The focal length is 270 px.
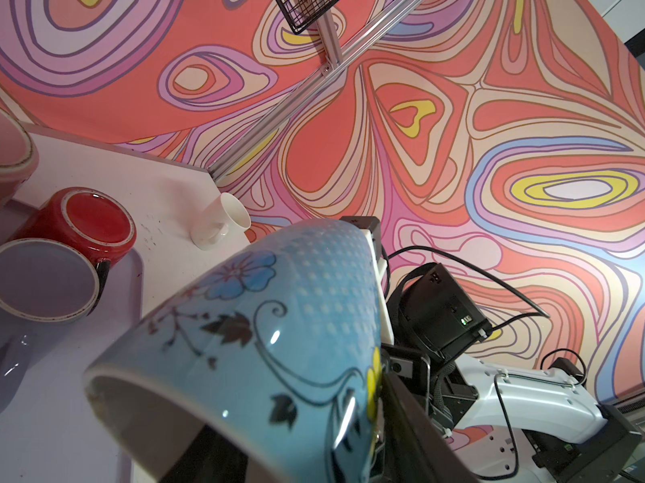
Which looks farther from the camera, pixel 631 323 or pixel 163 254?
pixel 631 323

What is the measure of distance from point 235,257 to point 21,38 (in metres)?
0.465

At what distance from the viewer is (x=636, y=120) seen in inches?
22.88

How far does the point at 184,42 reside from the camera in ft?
1.453

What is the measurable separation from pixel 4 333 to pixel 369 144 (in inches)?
27.62

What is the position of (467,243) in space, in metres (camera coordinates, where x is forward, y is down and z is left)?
(0.678, 0.004, -0.359)

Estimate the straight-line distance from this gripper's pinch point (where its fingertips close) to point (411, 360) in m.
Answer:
0.104

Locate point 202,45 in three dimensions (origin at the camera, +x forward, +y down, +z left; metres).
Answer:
(0.468, -0.324, 0.213)

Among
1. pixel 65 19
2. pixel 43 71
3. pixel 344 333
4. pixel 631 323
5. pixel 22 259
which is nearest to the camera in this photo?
pixel 344 333

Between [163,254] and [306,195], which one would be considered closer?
[163,254]

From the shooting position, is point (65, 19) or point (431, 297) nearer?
point (431, 297)

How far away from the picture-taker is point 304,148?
2.490ft

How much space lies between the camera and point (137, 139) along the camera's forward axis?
0.544 meters

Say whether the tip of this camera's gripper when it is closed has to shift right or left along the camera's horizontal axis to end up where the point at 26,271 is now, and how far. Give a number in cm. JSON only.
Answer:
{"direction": "left", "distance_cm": 23.1}

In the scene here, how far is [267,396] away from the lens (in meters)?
0.056

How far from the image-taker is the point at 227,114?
655 mm

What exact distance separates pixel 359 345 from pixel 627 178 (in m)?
0.842

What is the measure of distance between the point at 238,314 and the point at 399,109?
29.23 inches

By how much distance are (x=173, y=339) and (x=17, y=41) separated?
48.7 centimetres

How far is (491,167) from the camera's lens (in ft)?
2.145

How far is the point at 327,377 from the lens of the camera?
0.066 m

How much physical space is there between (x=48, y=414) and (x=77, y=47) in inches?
16.50

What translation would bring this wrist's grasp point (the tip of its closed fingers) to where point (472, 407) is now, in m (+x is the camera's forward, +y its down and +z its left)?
(0.186, 0.109, -0.155)

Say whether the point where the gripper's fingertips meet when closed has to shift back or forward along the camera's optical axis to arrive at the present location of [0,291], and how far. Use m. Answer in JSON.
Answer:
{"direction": "forward", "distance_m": 0.095}

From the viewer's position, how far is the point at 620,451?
30.7cm

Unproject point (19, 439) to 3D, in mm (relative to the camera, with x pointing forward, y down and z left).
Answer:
(219, 152, 249)

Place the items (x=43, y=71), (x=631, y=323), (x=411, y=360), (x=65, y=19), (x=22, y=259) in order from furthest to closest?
1. (x=631, y=323)
2. (x=43, y=71)
3. (x=65, y=19)
4. (x=22, y=259)
5. (x=411, y=360)
